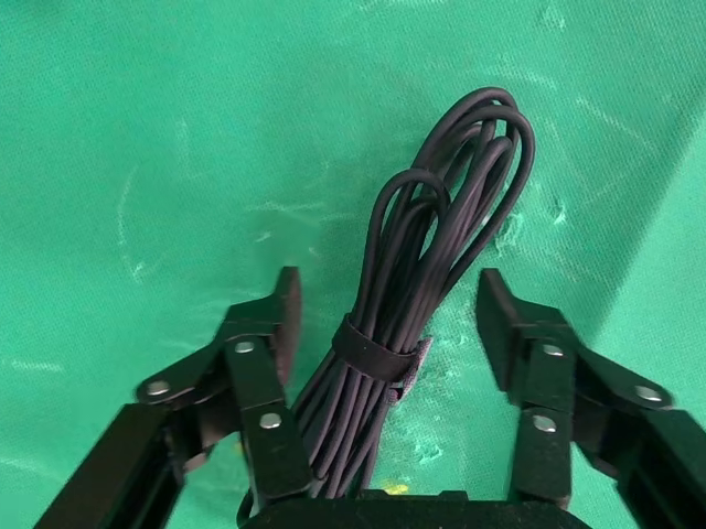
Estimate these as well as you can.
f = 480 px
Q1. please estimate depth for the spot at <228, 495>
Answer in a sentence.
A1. The depth is 18.7 cm.

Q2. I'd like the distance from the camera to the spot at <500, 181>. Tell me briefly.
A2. Maybe 15.2 cm.

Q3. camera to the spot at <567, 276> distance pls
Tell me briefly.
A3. Looks like 17.6 cm.

